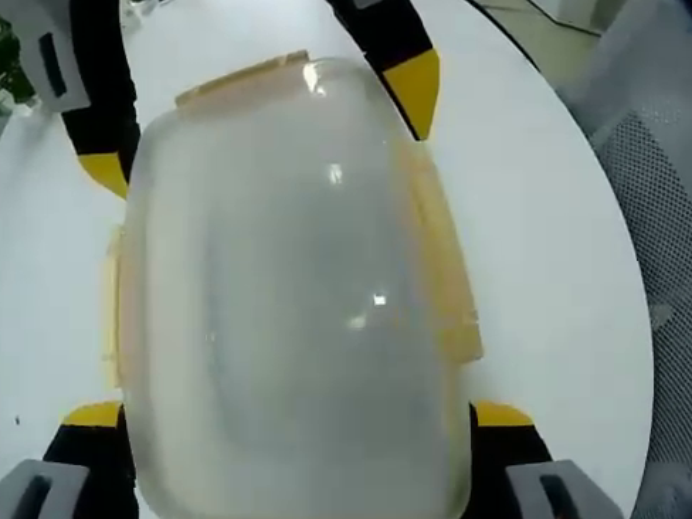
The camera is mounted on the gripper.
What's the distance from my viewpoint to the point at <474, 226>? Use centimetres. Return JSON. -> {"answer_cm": 15.1}
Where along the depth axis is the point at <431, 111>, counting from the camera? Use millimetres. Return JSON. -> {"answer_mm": 97}
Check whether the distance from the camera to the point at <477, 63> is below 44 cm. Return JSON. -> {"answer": true}
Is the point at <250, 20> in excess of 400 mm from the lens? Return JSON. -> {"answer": false}
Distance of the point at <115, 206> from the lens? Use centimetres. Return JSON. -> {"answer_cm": 19.0}
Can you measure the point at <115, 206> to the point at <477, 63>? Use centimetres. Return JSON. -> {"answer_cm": 31.4}
